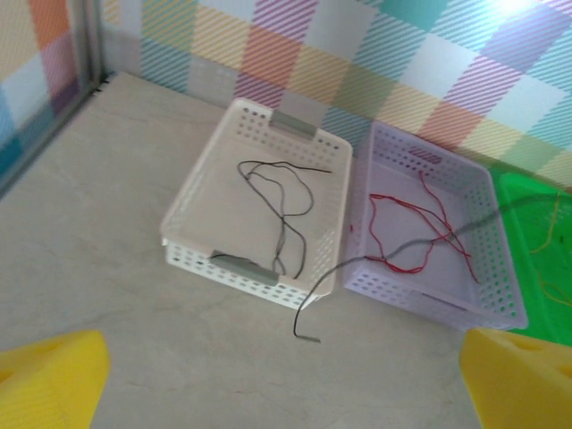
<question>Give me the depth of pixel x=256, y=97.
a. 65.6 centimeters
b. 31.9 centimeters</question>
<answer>a</answer>
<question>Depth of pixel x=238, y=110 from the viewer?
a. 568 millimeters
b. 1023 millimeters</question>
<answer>a</answer>
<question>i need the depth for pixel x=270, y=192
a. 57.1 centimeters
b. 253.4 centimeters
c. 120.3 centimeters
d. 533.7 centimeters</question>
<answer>a</answer>
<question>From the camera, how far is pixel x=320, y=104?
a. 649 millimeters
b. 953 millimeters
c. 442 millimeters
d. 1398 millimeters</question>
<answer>a</answer>
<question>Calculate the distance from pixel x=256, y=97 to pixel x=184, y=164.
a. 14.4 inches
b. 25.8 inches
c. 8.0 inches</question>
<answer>c</answer>
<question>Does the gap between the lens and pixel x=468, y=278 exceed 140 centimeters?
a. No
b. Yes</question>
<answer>a</answer>
